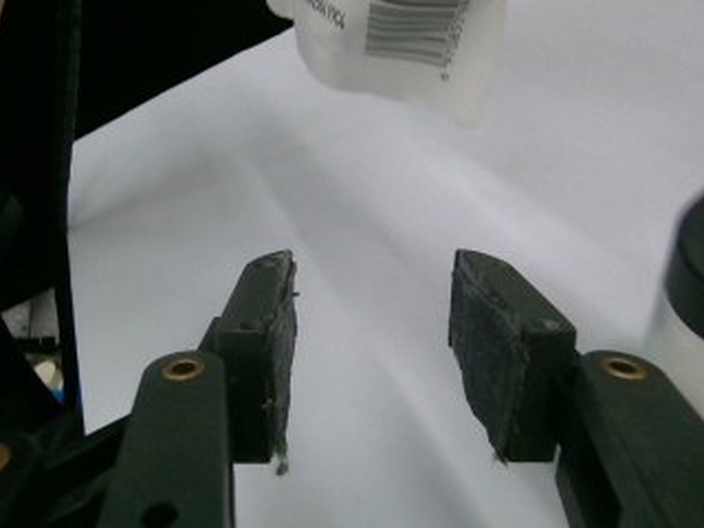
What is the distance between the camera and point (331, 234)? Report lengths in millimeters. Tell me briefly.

Judging by eye, point (331, 234) is 235 mm from the camera.

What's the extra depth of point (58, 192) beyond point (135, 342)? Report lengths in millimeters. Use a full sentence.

From the viewpoint, point (58, 192) is farther than point (135, 342) by approximately 108 mm.

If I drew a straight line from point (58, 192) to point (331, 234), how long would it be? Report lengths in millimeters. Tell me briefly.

The estimated distance from point (331, 234) to point (58, 192) is 225 mm.

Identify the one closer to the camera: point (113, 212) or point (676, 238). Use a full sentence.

Of point (113, 212) and point (676, 238), nearest the camera position is point (676, 238).

